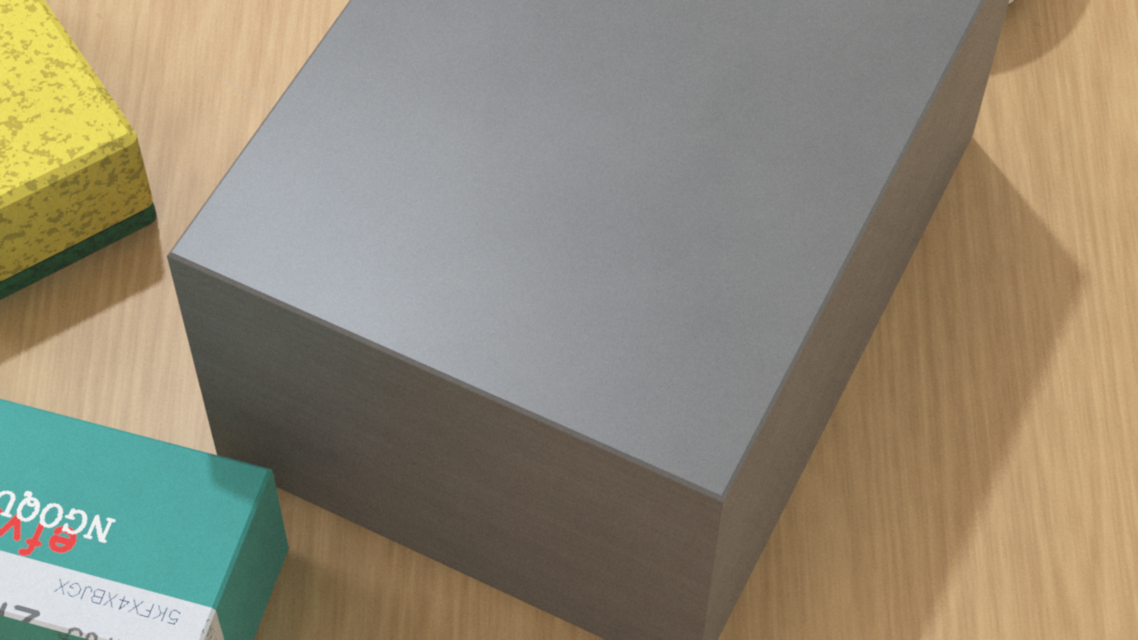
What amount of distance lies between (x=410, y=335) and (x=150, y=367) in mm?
120

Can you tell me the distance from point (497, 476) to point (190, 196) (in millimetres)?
147

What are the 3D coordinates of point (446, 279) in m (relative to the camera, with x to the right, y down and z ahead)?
(-0.025, -0.008, 0.457)

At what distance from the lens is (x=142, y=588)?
0.473 metres

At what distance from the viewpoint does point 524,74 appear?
48.5cm

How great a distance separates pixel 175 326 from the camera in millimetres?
554

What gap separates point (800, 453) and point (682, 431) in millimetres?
83

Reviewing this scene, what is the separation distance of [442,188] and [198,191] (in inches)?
4.97

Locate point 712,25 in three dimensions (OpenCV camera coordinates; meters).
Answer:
(0.031, -0.064, 0.492)

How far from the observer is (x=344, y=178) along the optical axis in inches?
18.50

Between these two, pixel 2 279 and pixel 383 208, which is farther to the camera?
pixel 2 279

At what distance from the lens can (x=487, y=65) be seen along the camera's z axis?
19.13 inches

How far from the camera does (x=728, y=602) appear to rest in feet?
1.646

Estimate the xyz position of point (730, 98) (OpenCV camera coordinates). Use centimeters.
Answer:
(3.4, -4.7, 48.2)

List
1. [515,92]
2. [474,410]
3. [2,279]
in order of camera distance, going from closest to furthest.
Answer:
[474,410], [515,92], [2,279]

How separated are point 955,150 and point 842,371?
7.2 cm

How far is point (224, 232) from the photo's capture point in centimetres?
46.3

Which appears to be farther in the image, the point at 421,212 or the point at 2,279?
the point at 2,279

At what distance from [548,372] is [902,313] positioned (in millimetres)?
142

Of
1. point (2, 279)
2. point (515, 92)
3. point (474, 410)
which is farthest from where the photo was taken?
point (2, 279)

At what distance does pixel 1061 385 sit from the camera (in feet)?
1.798

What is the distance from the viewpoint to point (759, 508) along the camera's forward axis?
1.598 feet
